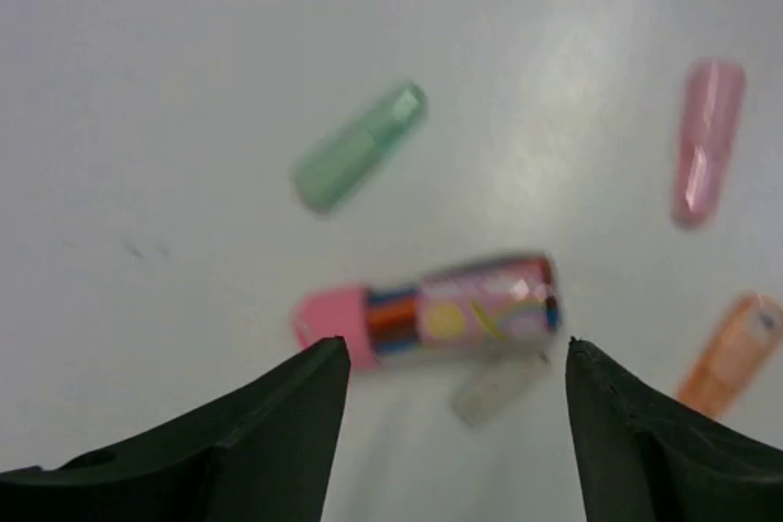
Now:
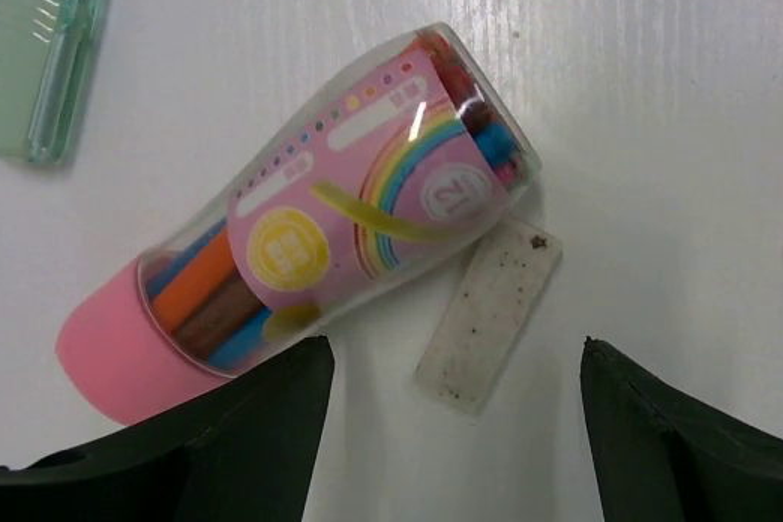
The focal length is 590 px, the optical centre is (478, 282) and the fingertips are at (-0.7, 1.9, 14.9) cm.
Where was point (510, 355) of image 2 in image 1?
[504, 405]
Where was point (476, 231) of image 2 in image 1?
[525, 345]
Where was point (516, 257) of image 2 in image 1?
[531, 358]
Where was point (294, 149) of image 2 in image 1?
[466, 280]
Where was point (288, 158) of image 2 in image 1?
[461, 280]
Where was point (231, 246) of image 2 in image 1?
[415, 305]
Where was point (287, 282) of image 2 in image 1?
[439, 336]
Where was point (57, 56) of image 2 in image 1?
[356, 162]
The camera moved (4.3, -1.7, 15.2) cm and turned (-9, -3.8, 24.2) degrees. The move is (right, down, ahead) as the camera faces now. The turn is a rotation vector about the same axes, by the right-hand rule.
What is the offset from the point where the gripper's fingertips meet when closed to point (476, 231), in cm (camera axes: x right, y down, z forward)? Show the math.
In image 1: (525, 345)
Lens distortion: small
Without the rotation = (525, 345) rotated by (9, 3.8, -24.2) degrees = (566, 222)
Disparity in x = 566 - 476 = 90 px
Pixels from centre = 566 - 478 = 88 px
Depth = (focal length · move right - pixels from centre · move ahead) / disparity = (590 · 4.3 - 88 · 15.2) / 90 = (2537 - 1337.6) / 90 = 1199.4 / 90 = 13.3 cm
Right of the camera = (x - centre x) · depth / focal length = (476 - 478) · 13.3 / 590 = 0.0 cm
Down from the camera = (y - centre y) · depth / focal length = (231 - 282) · 13.3 / 590 = -1.1 cm
From the fingertips = (right, down, depth) - fingertips = (0.0, -1.1, 13.3) - (-0.7, 1.9, 14.9) = (0.7, -3.0, -1.6) cm
Between the fingers? no
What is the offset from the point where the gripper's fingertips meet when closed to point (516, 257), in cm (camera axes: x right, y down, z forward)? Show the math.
In image 1: (531, 358)
Lens distortion: small
Without the rotation = (531, 358) rotated by (9, 3.8, -24.2) degrees = (577, 231)
Disparity in x = 577 - 516 = 61 px
Pixels from centre = 577 - 478 = 99 px
Depth = (focal length · move right - pixels from centre · move ahead) / disparity = (590 · 4.3 - 99 · 15.2) / 61 = (2537 - 1504.8) / 61 = 1032.2 / 61 = 16.9 cm
Right of the camera = (x - centre x) · depth / focal length = (516 - 478) · 16.9 / 590 = 1.1 cm
Down from the camera = (y - centre y) · depth / focal length = (257 - 282) · 16.9 / 590 = -0.7 cm
From the fingertips = (right, down, depth) - fingertips = (1.1, -0.7, 16.9) - (-0.7, 1.9, 14.9) = (1.8, -2.6, 2.0) cm
Between the fingers? no
